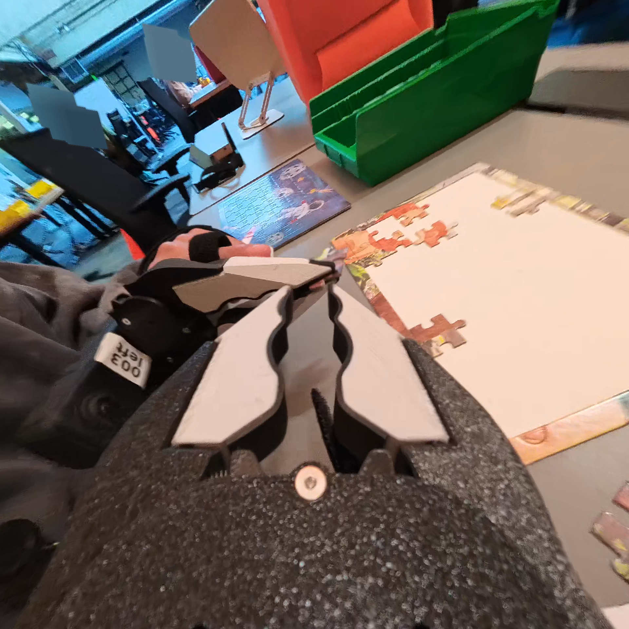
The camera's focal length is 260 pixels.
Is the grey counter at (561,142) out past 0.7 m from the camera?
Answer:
no
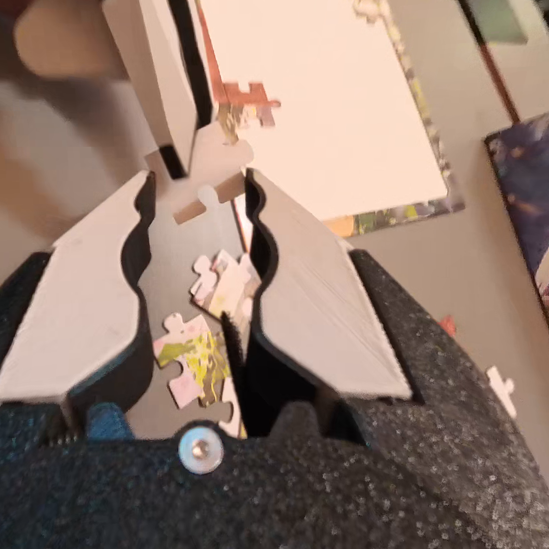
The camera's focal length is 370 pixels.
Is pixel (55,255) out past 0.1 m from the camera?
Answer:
no
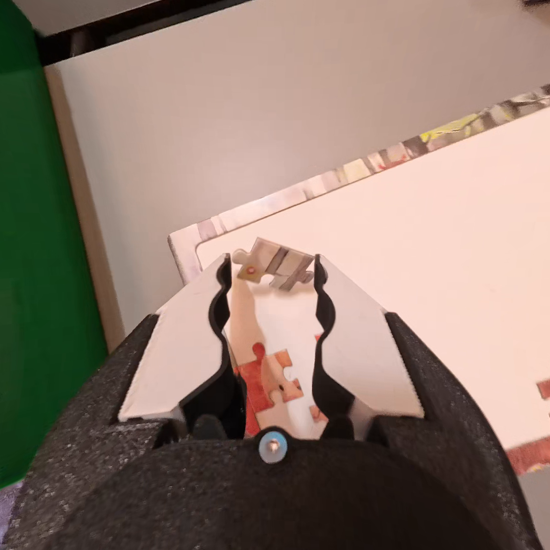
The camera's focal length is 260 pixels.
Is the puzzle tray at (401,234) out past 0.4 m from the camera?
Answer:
no
